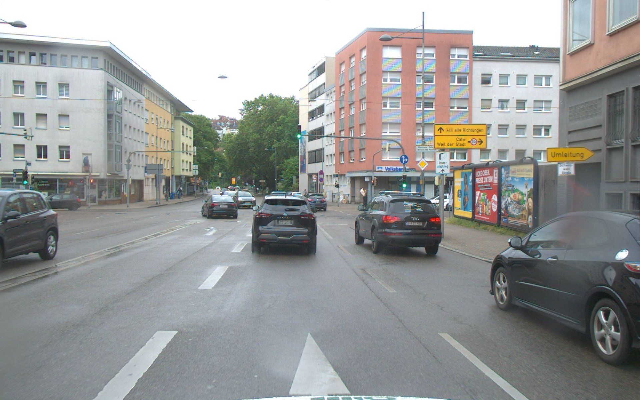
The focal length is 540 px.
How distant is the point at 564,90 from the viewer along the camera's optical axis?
18.4 m

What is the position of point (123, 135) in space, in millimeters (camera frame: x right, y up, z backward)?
(-21951, 6394, -58472)

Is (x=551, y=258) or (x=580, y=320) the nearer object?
(x=580, y=320)

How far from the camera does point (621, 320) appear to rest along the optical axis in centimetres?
515

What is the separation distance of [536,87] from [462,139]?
4560 cm

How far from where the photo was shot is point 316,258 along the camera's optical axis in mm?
14168

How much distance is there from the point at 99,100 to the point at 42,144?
6.74 metres

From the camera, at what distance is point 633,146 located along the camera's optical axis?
1461 cm

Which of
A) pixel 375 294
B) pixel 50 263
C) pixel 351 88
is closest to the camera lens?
pixel 375 294

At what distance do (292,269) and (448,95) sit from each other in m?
53.1

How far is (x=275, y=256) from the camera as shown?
14.3 meters

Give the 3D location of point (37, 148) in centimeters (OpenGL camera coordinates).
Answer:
(-2833, 453, -5307)

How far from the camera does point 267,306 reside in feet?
25.8

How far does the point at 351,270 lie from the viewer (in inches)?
462

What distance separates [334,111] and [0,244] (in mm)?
65266

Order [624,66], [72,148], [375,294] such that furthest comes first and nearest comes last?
[72,148], [624,66], [375,294]

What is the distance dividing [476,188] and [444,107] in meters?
34.8

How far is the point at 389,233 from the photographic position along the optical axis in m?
15.0

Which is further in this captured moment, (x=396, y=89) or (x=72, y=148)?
(x=396, y=89)

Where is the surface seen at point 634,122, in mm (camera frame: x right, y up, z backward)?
(8376, 1905, -14583)

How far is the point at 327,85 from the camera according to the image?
78658 millimetres

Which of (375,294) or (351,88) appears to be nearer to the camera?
(375,294)

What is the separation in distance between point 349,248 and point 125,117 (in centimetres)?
5102
